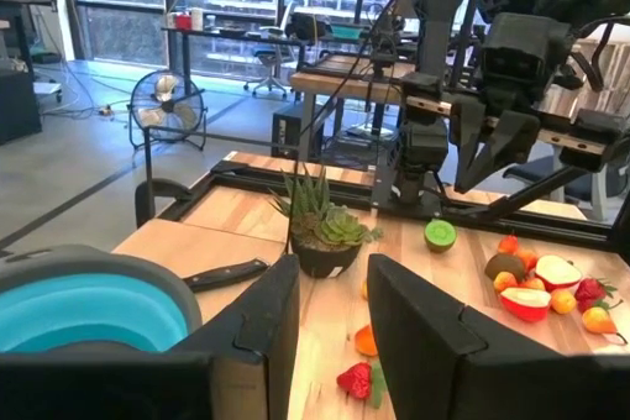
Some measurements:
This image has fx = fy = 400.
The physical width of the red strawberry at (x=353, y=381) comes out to 0.033 m.
